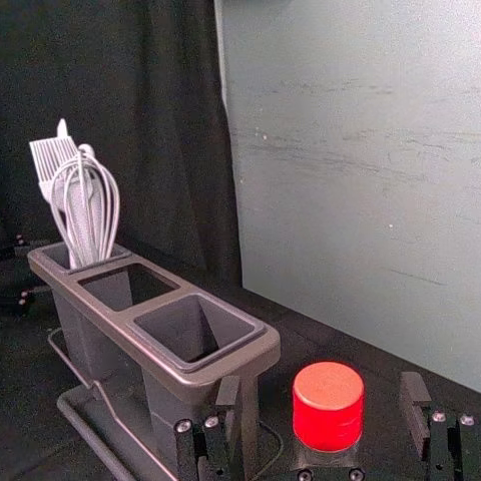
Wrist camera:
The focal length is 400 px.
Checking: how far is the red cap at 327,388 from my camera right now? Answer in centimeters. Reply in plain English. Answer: In camera coordinates, the red cap at 327,388 has a depth of 16.2 cm.
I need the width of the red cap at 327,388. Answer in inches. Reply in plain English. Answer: The width of the red cap at 327,388 is 1.1 in.
